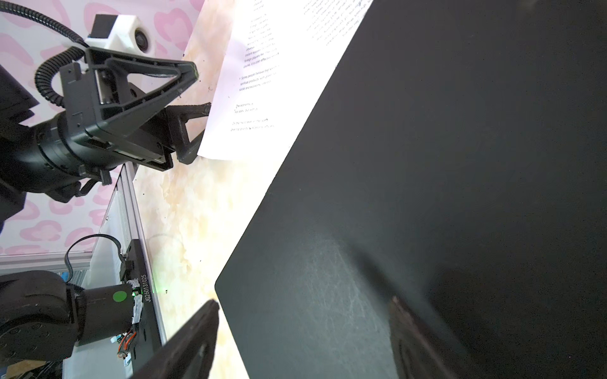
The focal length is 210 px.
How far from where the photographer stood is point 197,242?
0.828 feet

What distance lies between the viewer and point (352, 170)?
0.14m

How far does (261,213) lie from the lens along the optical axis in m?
0.19

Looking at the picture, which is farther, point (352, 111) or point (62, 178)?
point (62, 178)

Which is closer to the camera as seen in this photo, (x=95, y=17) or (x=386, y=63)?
(x=386, y=63)

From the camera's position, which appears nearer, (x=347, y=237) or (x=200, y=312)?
(x=200, y=312)

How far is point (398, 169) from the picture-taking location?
0.12 meters

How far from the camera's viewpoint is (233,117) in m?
0.24

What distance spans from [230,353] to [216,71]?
0.30 meters

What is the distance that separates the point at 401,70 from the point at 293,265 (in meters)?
0.14

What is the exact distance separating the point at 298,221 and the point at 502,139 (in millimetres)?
124

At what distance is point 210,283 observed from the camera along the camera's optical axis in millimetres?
225

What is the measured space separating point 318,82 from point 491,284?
160 mm

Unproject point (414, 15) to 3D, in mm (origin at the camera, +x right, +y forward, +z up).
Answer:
(69, 130, 100)

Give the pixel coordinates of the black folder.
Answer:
[427, 164]

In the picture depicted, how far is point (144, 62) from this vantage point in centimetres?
17.6

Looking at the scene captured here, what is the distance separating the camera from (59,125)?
0.617 feet

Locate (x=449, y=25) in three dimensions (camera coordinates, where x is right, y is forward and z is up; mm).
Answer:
(82, 117, 85)
